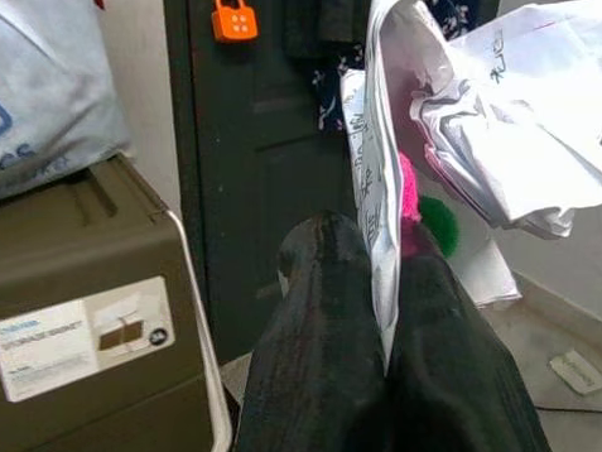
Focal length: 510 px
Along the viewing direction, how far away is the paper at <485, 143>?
97 mm

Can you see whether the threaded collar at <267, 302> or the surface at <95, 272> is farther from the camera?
not in frame

